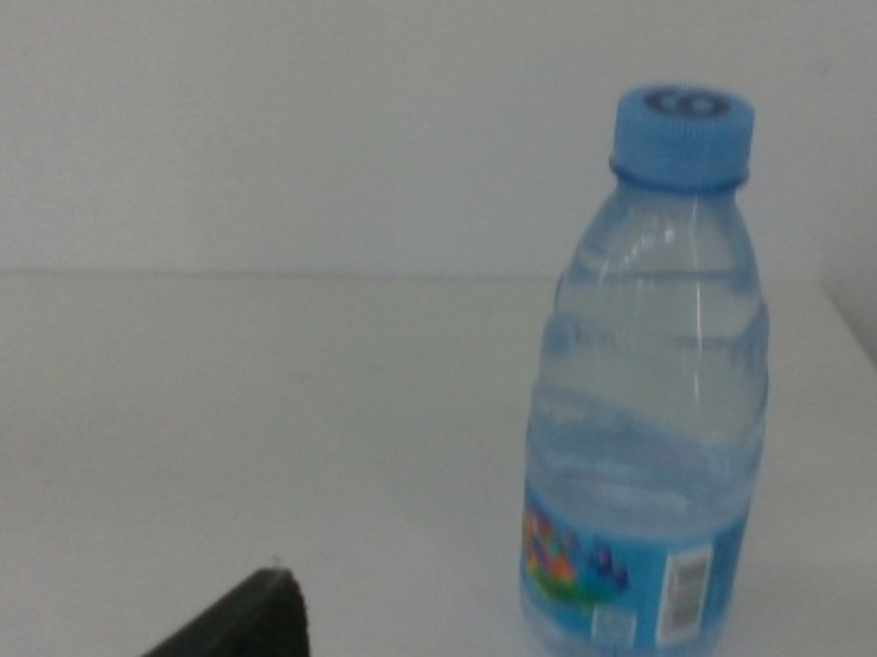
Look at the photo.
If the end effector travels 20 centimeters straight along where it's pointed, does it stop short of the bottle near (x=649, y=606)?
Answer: no
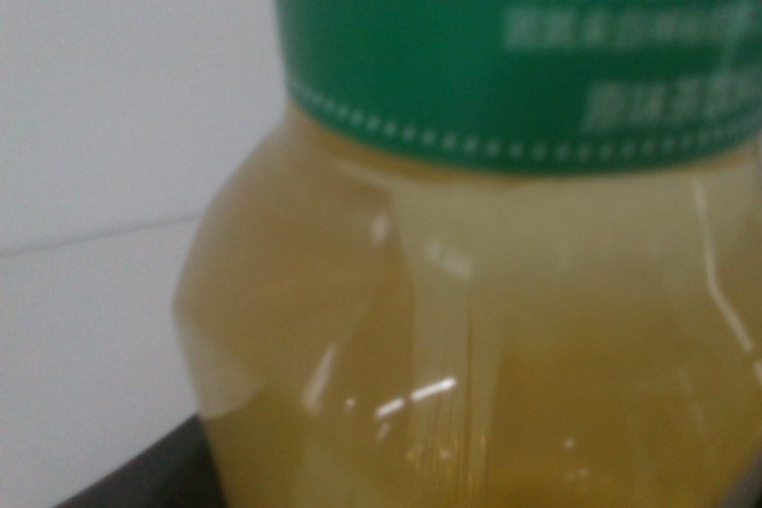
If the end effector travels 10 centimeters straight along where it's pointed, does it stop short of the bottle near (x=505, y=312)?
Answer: yes
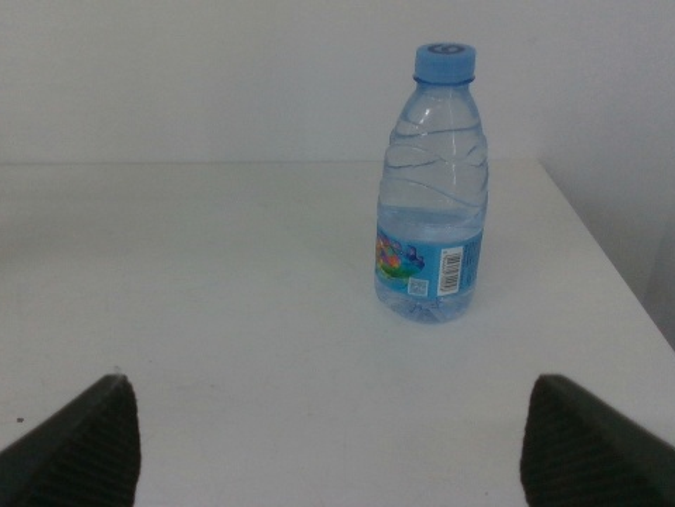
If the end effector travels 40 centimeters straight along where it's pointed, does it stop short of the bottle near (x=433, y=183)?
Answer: no
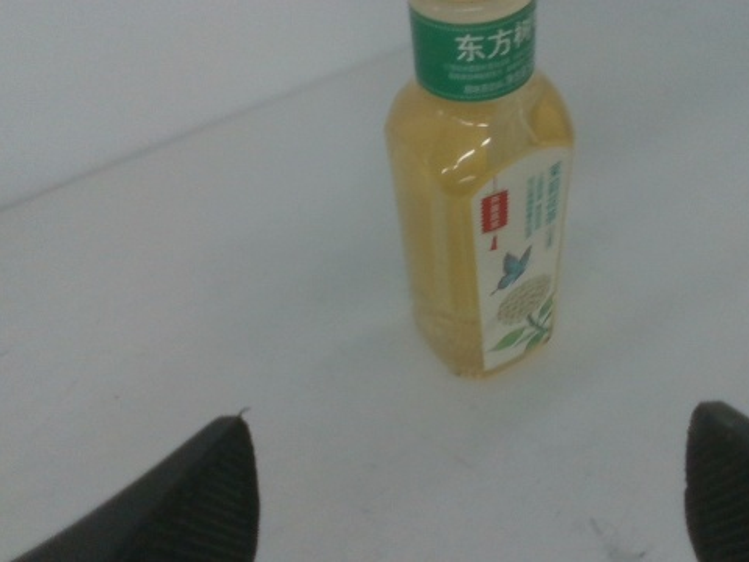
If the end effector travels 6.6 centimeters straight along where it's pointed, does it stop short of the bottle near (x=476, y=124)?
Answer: yes
